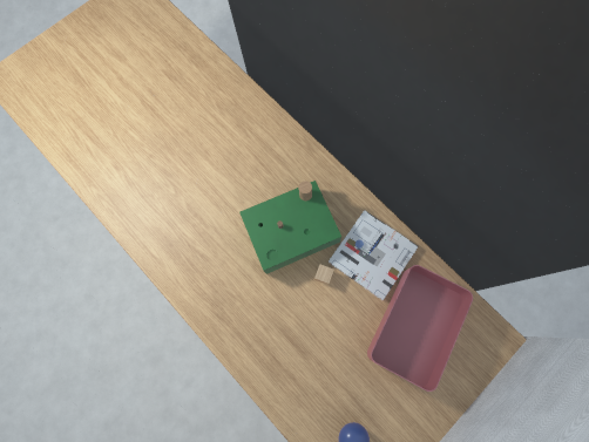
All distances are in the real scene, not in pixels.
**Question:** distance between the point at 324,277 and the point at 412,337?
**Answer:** 25.2 centimetres

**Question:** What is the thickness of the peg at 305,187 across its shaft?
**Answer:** 3.1 centimetres

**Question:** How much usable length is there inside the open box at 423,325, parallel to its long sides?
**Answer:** 23.7 centimetres

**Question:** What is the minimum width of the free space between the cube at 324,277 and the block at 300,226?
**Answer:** 3.5 centimetres

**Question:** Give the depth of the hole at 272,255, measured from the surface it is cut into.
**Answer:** 0.5 centimetres

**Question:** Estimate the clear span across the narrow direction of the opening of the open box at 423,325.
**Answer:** 15.2 centimetres

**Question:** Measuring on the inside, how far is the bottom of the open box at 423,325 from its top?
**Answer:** 6.7 centimetres

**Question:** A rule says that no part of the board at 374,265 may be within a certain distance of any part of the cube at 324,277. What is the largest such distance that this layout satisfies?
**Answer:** 1.0 centimetres

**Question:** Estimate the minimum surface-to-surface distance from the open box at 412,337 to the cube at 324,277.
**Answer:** 15.1 centimetres

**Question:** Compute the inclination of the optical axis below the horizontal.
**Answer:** 75 deg

